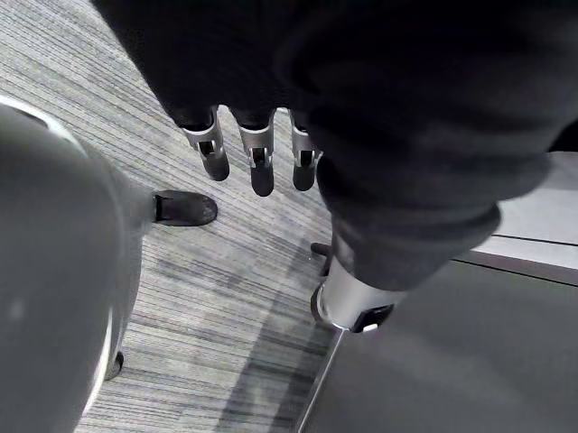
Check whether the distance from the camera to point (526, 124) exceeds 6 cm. No
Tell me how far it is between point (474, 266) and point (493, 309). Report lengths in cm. It's about 5.2 cm.
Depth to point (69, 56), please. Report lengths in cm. About 45.0 cm from the camera.
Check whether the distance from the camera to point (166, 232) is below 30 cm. No
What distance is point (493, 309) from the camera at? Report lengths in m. Roughly 0.284 m.
